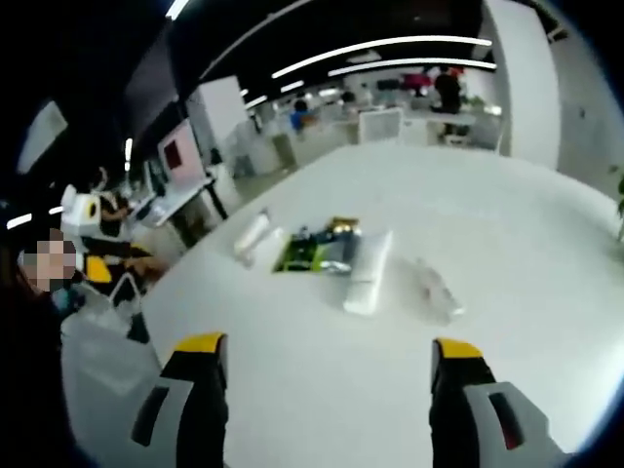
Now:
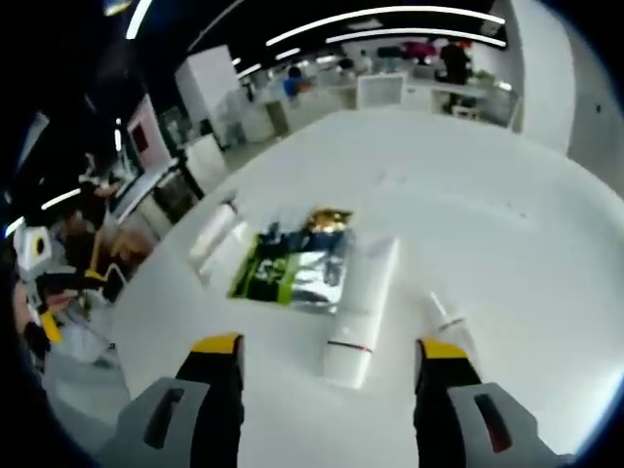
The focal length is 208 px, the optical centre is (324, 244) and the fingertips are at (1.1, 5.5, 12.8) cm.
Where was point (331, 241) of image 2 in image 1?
[347, 235]
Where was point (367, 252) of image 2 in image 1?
[370, 239]
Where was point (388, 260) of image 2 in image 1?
[385, 243]
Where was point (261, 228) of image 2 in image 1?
[293, 230]
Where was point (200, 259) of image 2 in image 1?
[245, 250]
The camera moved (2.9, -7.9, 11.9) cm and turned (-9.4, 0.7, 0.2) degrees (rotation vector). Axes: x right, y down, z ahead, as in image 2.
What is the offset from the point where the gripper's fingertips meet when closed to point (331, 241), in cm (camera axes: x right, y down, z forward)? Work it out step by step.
Same point in image 1: (347, 235)
Lens distortion: small
Without the rotation = (347, 235) rotated by (9.4, -0.7, -0.2) degrees = (345, 200)
Parallax in y = 200 - 241 = -41 px
Pixels from centre = 200 - 244 = -44 px
Depth = (focal length * move down - pixels from centre * move ahead) / parallax = (208 * (-7.9) - (-44) * 11.9) / (-41) = (-1643.2 - (-523.6)) / (-41) = -1119.6 / (-41) = 27.3 cm
Right of the camera = (x - centre x) * depth / focal length = (331 - 324) * 27.3 / 208 = 0.9 cm
Down from the camera = (y - centre y) * depth / focal length = (241 - 244) * 27.3 / 208 = -0.4 cm
Offset = (right, down, depth) - fingertips = (0.9, -0.4, 27.3) - (1.1, 5.5, 12.8) = (-0.2, -5.9, 14.5) cm
Between the fingers? no
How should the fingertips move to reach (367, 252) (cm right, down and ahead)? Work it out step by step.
Same point in image 1: (370, 239)
Lens distortion: small
Without the rotation = (370, 239) rotated by (9.4, -0.7, -0.2) degrees = (368, 204)
Parallax in y = 204 - 252 = -48 px
Pixels from centre = 204 - 244 = -40 px
Depth = (focal length * move down - pixels from centre * move ahead) / parallax = (208 * (-7.9) - (-40) * 11.9) / (-48) = (-1643.2 - (-476)) / (-48) = -1167.2 / (-48) = 24.3 cm
Right of the camera = (x - centre x) * depth / focal length = (367 - 324) * 24.3 / 208 = 5.0 cm
Down from the camera = (y - centre y) * depth / focal length = (252 - 244) * 24.3 / 208 = 0.9 cm
Offset = (right, down, depth) - fingertips = (5.0, 0.9, 24.3) - (1.1, 5.5, 12.8) = (3.9, -4.6, 11.5) cm
Between the fingers? no
